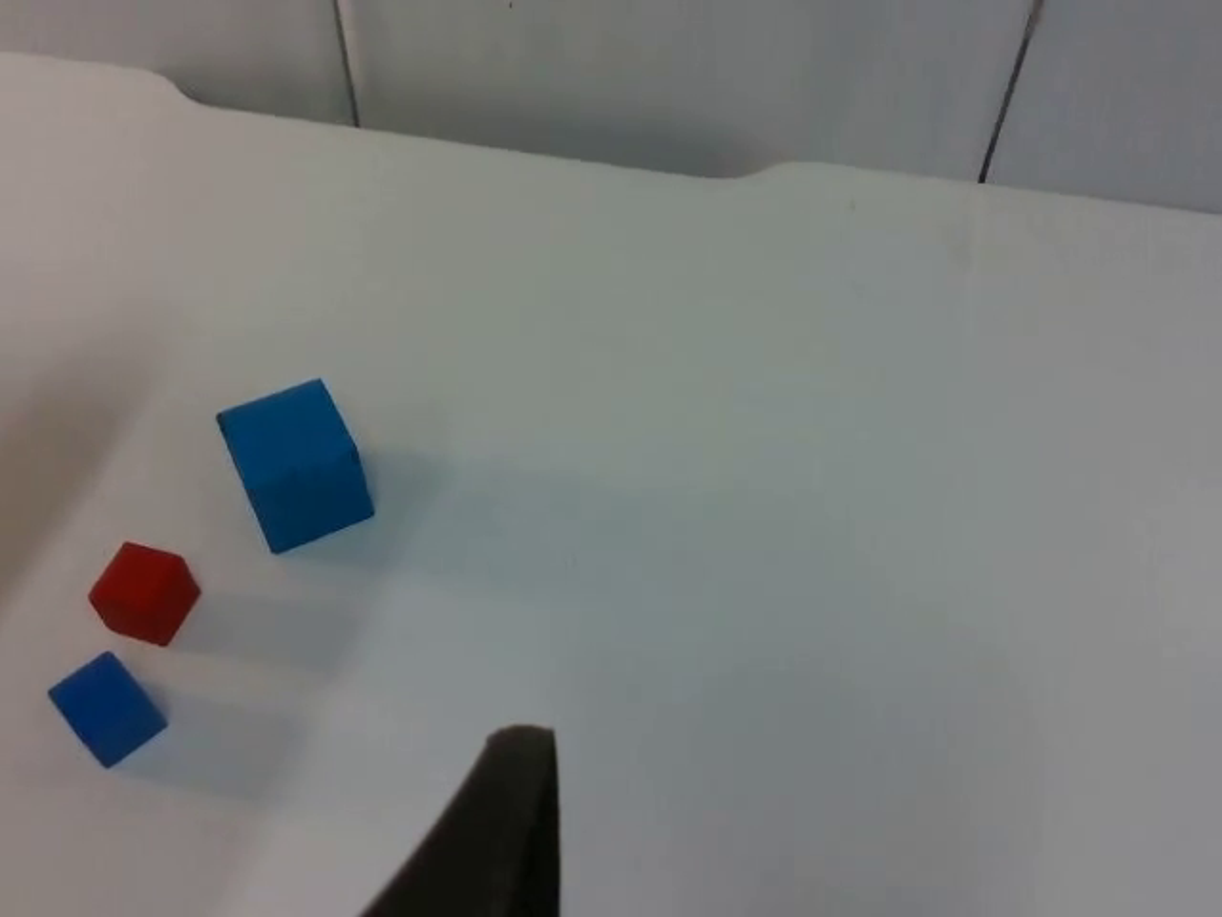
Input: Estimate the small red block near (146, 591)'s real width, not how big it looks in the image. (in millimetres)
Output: 39 millimetres
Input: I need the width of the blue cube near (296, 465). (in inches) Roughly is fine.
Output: 2 inches
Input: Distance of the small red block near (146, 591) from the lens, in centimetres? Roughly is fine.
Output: 49 centimetres
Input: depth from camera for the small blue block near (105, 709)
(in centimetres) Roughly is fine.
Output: 46 centimetres
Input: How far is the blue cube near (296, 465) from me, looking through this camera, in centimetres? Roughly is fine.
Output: 50 centimetres
